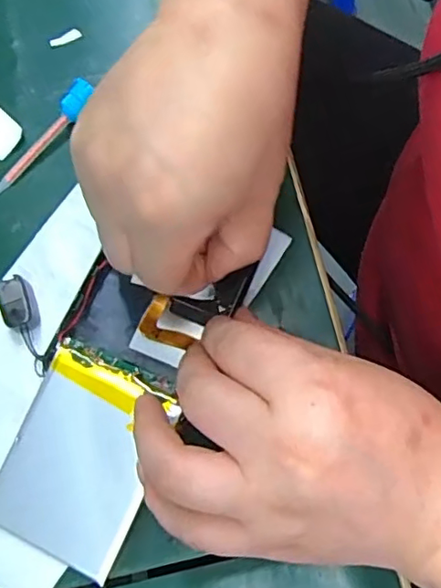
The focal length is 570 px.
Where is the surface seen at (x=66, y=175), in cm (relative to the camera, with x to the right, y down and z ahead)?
(-8.1, -6.2, 30.4)

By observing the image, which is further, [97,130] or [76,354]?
[76,354]

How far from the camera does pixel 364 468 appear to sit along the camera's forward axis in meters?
0.19

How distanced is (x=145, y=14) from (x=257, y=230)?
0.590ft

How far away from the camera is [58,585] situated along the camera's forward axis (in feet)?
0.79

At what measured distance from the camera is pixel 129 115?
0.660 feet

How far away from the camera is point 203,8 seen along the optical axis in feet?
0.65

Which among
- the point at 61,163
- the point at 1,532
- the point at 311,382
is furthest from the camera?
the point at 61,163

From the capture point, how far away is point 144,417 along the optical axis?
21.9cm

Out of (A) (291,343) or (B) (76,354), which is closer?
(A) (291,343)

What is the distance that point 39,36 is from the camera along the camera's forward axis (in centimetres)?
33.3

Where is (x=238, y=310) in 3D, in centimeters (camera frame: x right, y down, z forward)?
(0.8, 0.8, 25.8)

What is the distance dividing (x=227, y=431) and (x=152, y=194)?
0.09 meters

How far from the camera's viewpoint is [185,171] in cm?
19.5

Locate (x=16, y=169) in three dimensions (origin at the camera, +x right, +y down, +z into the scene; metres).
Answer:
(-0.107, -0.066, 0.304)

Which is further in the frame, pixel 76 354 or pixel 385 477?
pixel 76 354

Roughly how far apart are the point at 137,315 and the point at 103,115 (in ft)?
0.32

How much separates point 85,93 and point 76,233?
0.08 metres

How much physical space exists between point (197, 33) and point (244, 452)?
0.475 feet

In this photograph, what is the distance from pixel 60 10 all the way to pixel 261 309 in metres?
0.22

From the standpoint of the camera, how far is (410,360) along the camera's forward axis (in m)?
0.32

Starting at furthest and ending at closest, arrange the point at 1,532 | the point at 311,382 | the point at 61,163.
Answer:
1. the point at 61,163
2. the point at 1,532
3. the point at 311,382

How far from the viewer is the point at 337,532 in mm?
194
